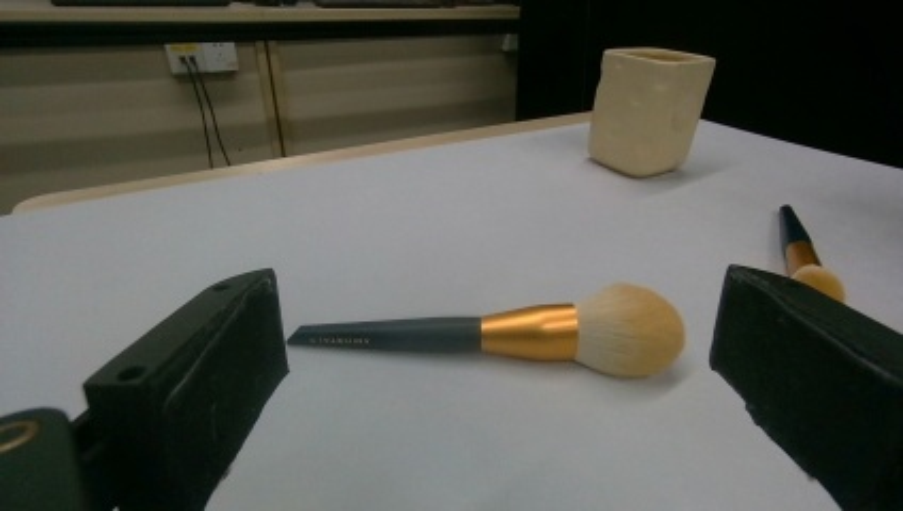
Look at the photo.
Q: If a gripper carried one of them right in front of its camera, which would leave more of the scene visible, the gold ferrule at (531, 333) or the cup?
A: The gold ferrule.
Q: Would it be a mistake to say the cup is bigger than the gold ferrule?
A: No.
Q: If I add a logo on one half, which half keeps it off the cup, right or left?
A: Left.
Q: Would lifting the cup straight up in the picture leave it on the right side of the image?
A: Yes.
